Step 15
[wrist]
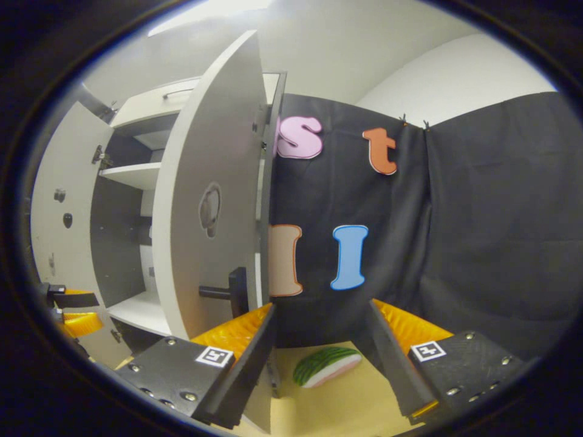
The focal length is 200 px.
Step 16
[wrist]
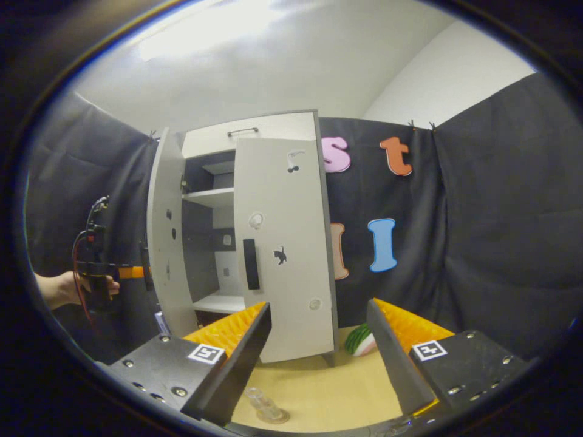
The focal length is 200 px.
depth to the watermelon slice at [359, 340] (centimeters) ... 63.4
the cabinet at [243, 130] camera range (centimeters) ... 61.9
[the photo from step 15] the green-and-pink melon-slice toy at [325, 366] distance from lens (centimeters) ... 48.6
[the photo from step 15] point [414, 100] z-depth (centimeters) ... 110.5
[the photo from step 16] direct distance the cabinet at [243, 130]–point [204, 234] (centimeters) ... 49.1
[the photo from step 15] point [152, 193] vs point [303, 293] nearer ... point [152, 193]
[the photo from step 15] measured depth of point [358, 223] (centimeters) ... 75.6
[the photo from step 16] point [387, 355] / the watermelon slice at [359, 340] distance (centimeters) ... 77.8
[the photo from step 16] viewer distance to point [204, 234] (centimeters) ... 76.3
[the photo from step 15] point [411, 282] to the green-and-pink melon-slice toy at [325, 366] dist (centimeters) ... 61.1
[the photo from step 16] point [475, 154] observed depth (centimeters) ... 63.3
